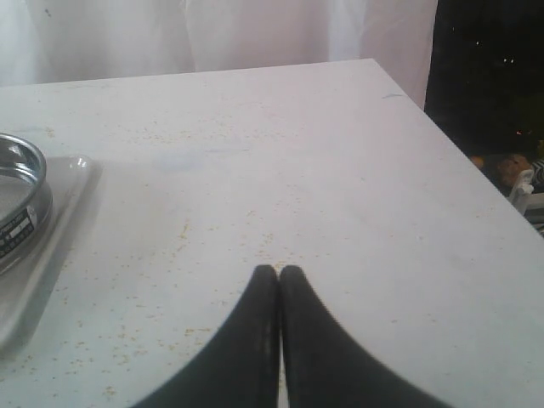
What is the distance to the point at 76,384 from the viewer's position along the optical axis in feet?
0.876

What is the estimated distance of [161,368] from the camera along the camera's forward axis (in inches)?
10.78

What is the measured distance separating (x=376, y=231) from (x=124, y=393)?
0.761 feet

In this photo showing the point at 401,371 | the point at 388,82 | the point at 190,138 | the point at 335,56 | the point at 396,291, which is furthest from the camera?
the point at 335,56

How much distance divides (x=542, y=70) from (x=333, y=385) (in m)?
2.125

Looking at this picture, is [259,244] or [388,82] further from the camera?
[388,82]

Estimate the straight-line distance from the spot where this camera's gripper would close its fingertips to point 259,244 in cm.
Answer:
24.4

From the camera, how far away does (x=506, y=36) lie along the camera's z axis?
66.97 inches

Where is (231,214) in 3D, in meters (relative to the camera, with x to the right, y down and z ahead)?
(-0.037, 0.028, 0.398)

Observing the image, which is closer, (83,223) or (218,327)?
(218,327)

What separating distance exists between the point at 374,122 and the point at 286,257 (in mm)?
263

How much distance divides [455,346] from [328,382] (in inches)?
10.03

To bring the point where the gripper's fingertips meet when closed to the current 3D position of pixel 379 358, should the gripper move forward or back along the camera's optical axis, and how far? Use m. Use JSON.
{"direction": "forward", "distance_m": 0.155}

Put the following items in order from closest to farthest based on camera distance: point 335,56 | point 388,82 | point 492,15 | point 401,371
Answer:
point 401,371 < point 388,82 < point 335,56 < point 492,15

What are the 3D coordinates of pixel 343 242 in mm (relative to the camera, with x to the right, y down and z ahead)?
(63, 49, 362)

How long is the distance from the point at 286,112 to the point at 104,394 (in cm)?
40.4

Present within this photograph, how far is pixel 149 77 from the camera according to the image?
689 mm

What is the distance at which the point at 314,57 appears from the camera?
2.482ft

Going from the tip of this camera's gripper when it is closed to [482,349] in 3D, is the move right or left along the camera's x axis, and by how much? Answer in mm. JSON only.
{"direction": "right", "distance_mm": 137}

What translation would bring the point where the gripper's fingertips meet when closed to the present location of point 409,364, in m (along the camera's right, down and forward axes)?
(0.087, 0.081, 0.151)

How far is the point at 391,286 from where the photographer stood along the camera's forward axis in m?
0.322

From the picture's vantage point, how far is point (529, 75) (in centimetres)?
178.6

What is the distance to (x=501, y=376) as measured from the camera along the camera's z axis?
0.262m

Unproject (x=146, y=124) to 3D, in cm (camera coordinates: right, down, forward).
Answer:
(-16.4, -8.1, 55.6)

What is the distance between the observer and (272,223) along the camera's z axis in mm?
386

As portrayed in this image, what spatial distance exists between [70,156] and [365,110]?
37.4 cm

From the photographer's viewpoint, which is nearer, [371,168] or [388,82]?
[371,168]
